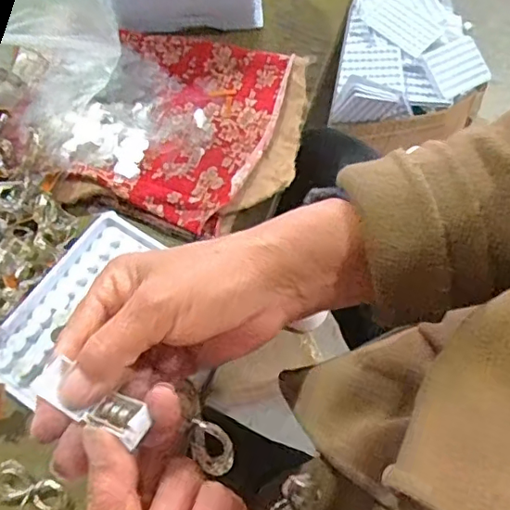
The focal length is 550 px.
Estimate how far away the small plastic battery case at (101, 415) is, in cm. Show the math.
Edge pixels: (41, 372), (147, 434)
True size ≈ 5.5 cm
Size in pixels = √((147 − 41)² + (434 − 372)²) = 123 px
Depth = focal length × true size / size in pixels = 550 × 5.5 / 123 = 24.6 cm
